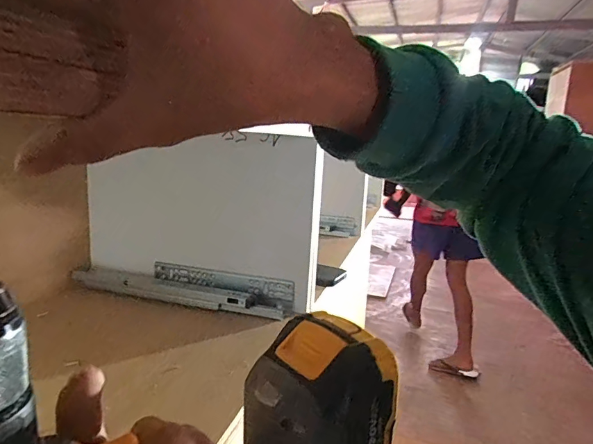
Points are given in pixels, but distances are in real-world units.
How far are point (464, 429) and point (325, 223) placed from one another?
1532 millimetres

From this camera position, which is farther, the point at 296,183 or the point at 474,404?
the point at 474,404

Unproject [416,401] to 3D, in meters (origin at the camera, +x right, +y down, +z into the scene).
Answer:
(0.603, 0.904, 2.141)

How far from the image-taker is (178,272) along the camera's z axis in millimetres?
666

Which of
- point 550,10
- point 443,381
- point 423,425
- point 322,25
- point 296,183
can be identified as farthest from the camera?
point 443,381

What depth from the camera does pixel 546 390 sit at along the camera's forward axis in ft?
7.008

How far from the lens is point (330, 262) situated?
1.105m

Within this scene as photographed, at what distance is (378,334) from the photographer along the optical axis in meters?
2.806

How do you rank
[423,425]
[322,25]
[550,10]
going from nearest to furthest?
[322,25], [550,10], [423,425]

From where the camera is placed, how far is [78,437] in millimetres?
188

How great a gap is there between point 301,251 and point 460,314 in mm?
1900

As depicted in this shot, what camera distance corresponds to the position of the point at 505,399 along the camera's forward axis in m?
2.207

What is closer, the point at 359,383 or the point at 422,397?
the point at 359,383

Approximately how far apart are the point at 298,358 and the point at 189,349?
0.970 feet

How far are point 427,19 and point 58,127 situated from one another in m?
0.236

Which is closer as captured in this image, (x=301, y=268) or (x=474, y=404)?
(x=301, y=268)

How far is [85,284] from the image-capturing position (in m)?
0.668

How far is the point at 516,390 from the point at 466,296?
545 mm

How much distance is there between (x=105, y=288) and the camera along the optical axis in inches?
25.59

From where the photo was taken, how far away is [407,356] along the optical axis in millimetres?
2419

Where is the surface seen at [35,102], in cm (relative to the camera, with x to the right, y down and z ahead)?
(-9.5, -4.4, 15.5)

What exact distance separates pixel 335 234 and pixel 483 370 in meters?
1.656

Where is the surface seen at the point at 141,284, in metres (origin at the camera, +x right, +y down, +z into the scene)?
(-0.236, 0.094, 0.645)
